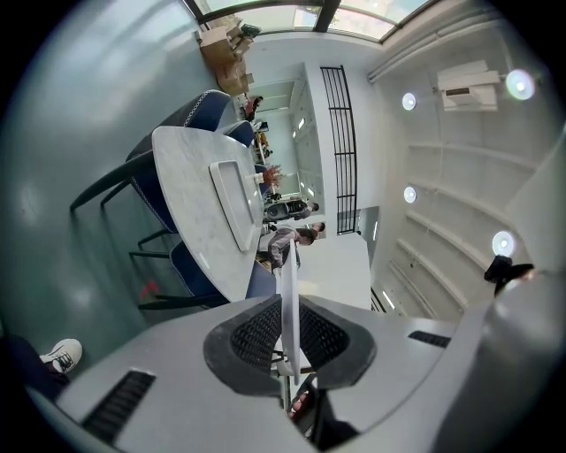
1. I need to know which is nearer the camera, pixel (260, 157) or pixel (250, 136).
pixel (250, 136)
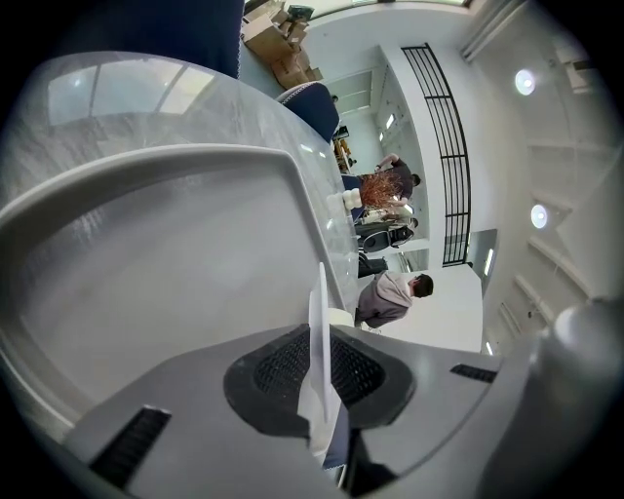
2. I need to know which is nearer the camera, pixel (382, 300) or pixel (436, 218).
pixel (382, 300)
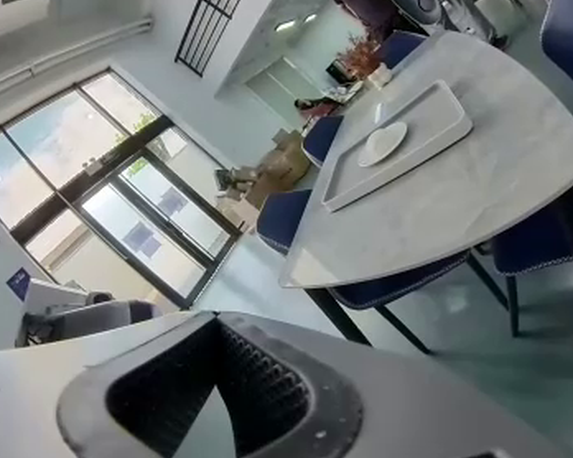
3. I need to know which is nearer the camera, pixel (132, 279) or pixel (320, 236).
pixel (320, 236)
